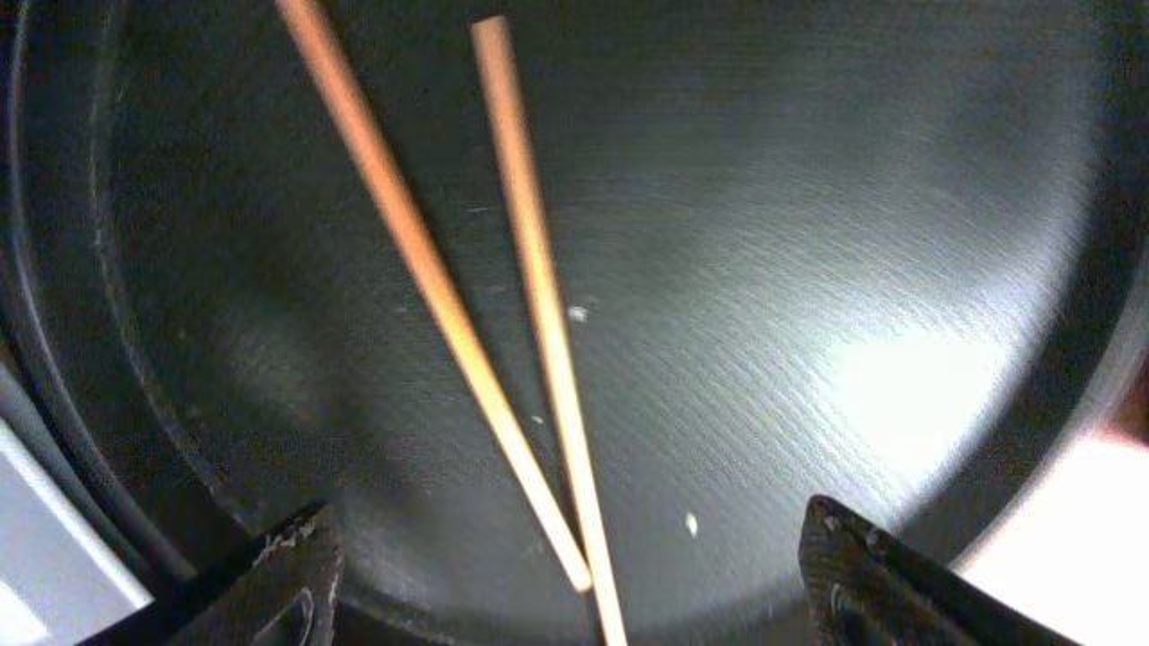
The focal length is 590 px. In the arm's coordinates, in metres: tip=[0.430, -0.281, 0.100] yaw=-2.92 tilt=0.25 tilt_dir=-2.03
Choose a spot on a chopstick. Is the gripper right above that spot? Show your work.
Chopstick: pixel (309, 27)
Spot straight below the gripper: (524, 344)
Error right in the image ≈ -0.057 m
Error up in the image ≈ 0.093 m
Image right, in the arm's axes = (cos(yaw), sin(yaw)) = (cos(-2.92), sin(-2.92)) = (-0.976, -0.220)
Image up, in the arm's axes = (-sin(yaw), cos(yaw)) = (0.220, -0.976)
Move = error right × image right + error up × image up = -0.057 × (-0.976, -0.220) + 0.093 × (0.220, -0.976) = (0.076, -0.078) m
Goal = tip + move = (0.430, -0.281) + (0.076, -0.078) = (0.506, -0.359) m
Length of the move = √(0.076² + (-0.078)²) = 0.109 m
Lined up (within 0.02 m)? 0.109 ≥ 0.02, so no
